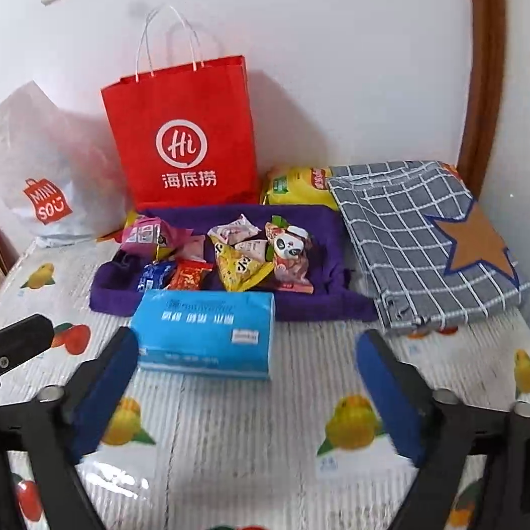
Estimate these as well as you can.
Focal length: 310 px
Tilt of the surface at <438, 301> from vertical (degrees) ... 81°
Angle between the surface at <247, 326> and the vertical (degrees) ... 83°
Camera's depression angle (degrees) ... 42°
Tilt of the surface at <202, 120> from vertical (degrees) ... 3°
